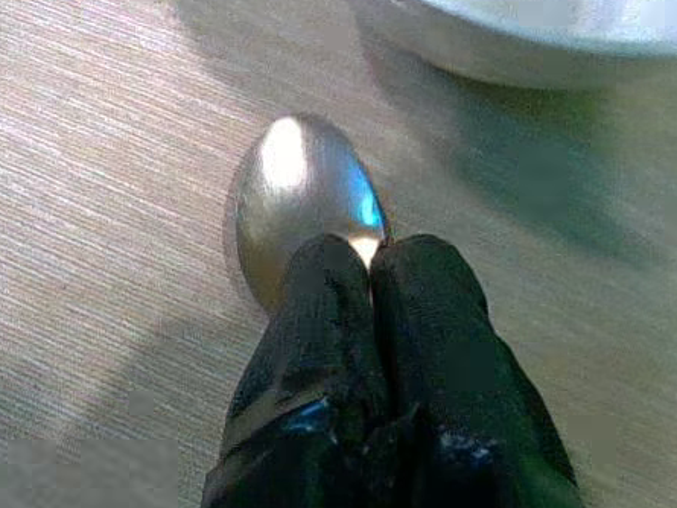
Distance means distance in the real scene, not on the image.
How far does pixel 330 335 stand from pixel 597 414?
10.1 centimetres

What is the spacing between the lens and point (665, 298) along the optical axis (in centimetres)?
15.8

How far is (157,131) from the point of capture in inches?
6.27

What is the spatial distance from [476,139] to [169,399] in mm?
103

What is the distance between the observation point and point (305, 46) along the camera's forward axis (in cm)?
17.4

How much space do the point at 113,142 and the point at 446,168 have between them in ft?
0.288

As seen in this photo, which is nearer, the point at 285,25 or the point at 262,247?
the point at 262,247

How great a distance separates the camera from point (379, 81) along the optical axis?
17.2cm

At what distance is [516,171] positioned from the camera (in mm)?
166

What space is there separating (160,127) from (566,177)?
11.0 cm

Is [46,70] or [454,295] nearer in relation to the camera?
[454,295]

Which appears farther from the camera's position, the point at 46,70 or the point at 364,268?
the point at 46,70

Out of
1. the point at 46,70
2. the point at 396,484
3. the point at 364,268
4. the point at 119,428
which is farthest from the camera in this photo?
the point at 46,70

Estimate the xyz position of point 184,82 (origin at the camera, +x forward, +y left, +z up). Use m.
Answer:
(0.166, 0.043, 0.047)

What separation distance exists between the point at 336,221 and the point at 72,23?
0.099 m

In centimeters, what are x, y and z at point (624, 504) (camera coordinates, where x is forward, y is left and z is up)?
(13.9, -6.3, -5.5)

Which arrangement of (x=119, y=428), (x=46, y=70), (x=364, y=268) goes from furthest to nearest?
(x=46, y=70) → (x=119, y=428) → (x=364, y=268)

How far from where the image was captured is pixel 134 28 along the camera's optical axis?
0.171m

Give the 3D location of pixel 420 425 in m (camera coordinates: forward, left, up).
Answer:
(0.063, -0.008, -0.017)

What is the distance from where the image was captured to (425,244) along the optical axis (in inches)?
3.63

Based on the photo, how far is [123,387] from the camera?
5.31 inches

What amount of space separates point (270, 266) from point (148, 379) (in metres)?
0.036

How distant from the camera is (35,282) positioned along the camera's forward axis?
0.142m
